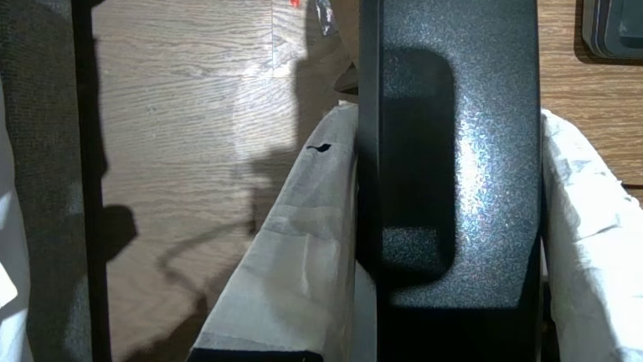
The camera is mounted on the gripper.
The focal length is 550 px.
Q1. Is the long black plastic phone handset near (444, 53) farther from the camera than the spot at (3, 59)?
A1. No.

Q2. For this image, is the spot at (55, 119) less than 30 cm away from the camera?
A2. No.

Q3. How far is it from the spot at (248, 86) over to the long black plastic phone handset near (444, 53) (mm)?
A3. 808 mm.

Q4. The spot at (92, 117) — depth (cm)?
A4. 85 cm.

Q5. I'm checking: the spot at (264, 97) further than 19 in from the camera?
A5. Yes.

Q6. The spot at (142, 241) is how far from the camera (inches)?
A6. 35 in.

